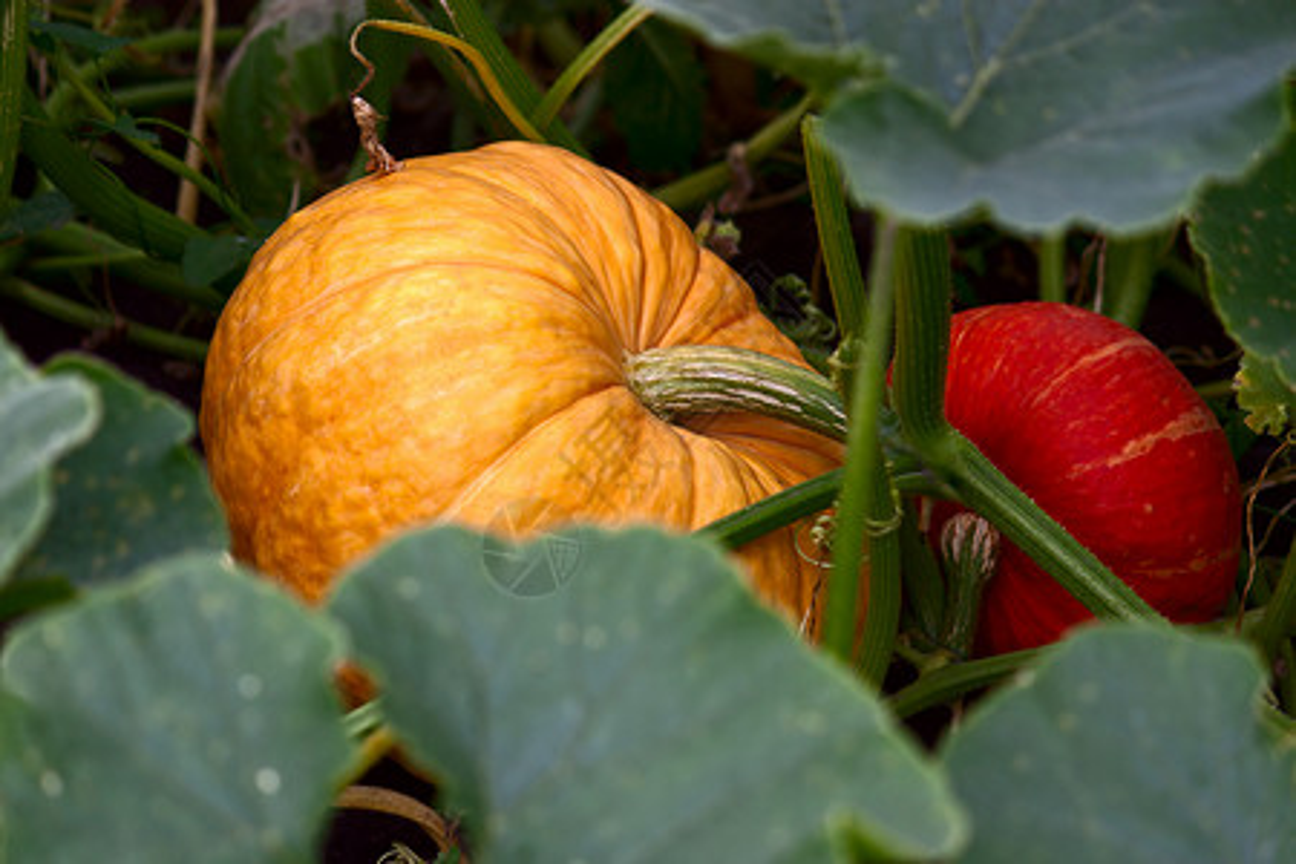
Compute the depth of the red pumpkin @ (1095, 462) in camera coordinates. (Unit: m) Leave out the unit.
1.341
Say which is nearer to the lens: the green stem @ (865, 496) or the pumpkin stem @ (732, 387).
green stem
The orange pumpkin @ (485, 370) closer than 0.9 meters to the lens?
no
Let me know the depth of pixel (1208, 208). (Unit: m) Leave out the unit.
1.153
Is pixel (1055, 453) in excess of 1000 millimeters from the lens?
yes
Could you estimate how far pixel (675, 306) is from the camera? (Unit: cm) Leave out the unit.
137.6
